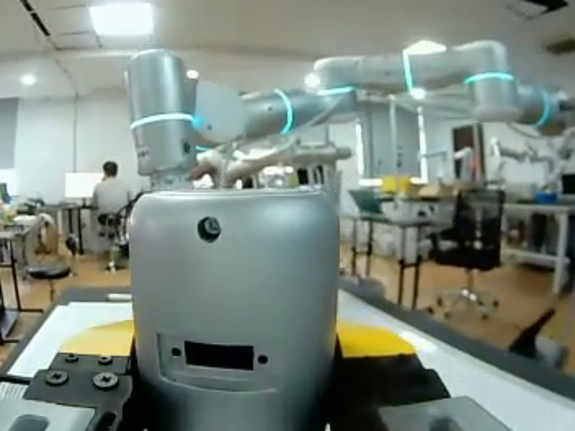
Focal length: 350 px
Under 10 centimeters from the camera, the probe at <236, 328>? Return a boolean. True
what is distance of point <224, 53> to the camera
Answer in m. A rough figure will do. 3.86 meters
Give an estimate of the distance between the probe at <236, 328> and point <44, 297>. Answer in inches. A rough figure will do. 127 inches
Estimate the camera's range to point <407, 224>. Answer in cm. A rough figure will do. 216 centimeters
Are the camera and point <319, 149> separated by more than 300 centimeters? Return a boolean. False
